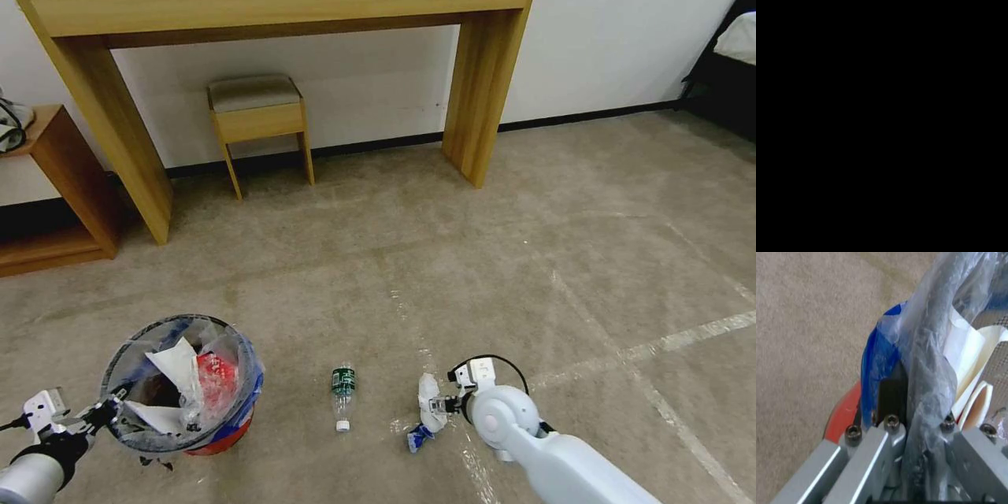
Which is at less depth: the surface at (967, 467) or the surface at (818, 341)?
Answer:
surface at (967, 467)
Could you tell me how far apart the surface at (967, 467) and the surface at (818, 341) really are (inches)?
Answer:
18.2
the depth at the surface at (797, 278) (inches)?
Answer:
20.5
